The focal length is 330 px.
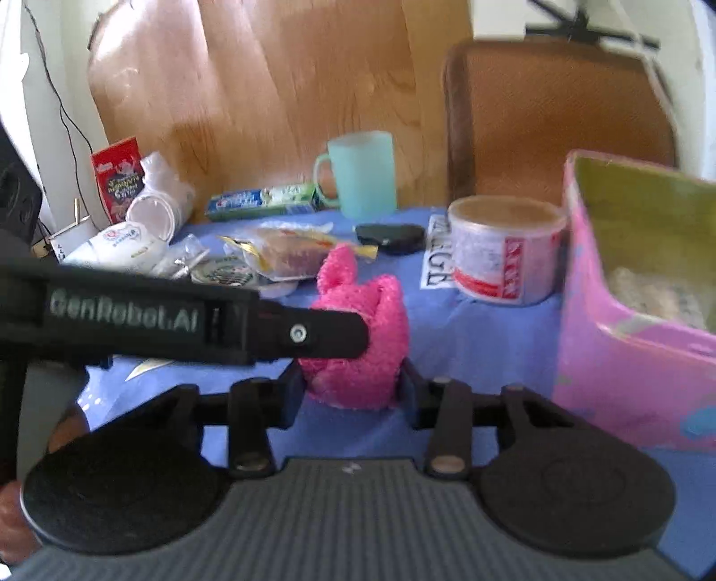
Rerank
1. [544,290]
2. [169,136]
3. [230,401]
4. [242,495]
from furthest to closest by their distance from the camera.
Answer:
[169,136] > [544,290] > [230,401] > [242,495]

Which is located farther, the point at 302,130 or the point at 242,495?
the point at 302,130

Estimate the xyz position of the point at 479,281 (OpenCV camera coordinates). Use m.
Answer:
(0.081, -0.005, 0.202)

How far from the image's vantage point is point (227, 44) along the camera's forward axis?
40.4cm

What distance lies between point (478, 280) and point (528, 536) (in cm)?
18.0

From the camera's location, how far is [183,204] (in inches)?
18.96

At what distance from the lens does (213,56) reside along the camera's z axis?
1.380ft

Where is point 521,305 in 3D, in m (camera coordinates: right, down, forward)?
(0.109, 0.011, 0.195)

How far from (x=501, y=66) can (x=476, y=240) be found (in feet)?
0.99

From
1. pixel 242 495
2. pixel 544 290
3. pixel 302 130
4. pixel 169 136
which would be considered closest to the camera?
pixel 242 495

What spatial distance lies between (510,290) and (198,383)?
20.3cm

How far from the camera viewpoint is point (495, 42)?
0.31m

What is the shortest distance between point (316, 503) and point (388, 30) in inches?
19.36

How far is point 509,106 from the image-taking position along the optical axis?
33.7 cm

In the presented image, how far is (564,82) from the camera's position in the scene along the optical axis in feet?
0.96

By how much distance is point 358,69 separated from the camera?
39.3cm

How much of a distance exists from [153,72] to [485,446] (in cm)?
72.2

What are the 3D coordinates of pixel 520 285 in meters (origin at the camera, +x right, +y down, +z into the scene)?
(0.104, -0.003, 0.187)

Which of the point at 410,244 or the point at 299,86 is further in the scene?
the point at 299,86

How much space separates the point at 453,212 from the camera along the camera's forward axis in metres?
0.22

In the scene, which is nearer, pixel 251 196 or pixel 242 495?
pixel 242 495

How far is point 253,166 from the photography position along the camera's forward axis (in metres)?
0.52

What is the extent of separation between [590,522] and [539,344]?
0.15m
